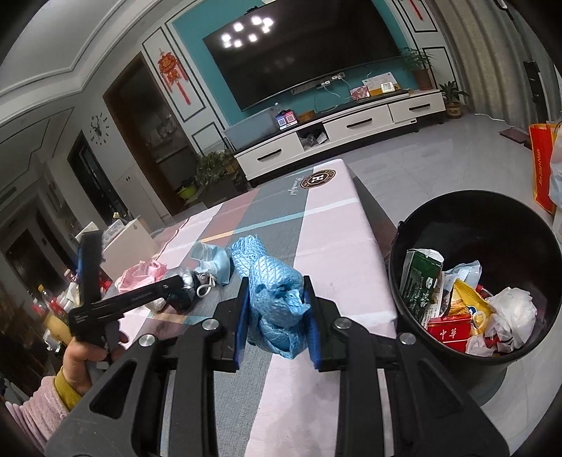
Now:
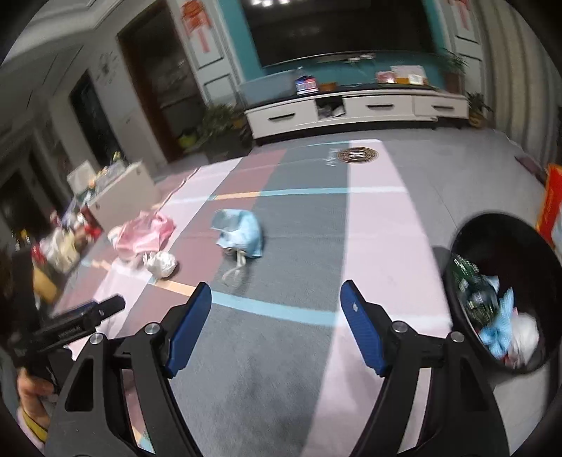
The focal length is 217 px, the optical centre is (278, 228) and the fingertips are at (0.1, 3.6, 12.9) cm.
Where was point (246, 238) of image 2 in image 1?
[217, 267]
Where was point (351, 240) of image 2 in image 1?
[299, 257]
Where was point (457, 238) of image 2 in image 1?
[400, 229]
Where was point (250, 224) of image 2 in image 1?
[222, 257]
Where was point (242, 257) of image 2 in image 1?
[213, 282]
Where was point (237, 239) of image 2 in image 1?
[210, 267]
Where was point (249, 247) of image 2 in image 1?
[219, 274]
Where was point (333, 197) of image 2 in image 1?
[292, 223]
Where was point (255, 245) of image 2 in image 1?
[225, 274]
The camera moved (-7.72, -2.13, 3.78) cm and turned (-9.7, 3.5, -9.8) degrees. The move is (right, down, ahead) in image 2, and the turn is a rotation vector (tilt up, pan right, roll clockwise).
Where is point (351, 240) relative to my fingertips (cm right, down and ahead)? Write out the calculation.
Match in image 1: (299, 257)
Lens distortion: small
With the camera's turn undone = (299, 257) rotated by (9.7, -3.5, 9.8) degrees = (284, 222)
Parallax in x = 284 - 351 = -67 px
Pixels from centre = 284 - 278 = 6 px
Depth = (focal length * move right - pixels from centre * move ahead) / parallax = (217 * (-7.72) - 6 * 3.78) / (-67) = (-1675.24 - 22.68) / (-67) = -1697.92 / (-67) = 25.3 cm
Right of the camera ~ 8.9 cm
Down from the camera ~ 1.4 cm
From the fingertips = (right, down, depth) - fingertips = (8.9, 1.4, 25.3) - (0.1, 3.6, 12.9) = (8.8, -2.2, 12.4) cm
Is that point where the fingertips would close? no
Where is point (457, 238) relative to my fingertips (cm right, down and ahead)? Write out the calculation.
Match in image 1: (400, 229)
Lens distortion: too large to triangulate
Depth ~ 18.5 cm
Right of the camera ~ 20.5 cm
Down from the camera ~ 1.1 cm
From the fingertips = (right, down, depth) - fingertips = (20.5, 1.1, 18.5) - (0.1, 3.6, 12.9) = (20.4, -2.5, 5.6) cm
Is that point where the fingertips would close? no
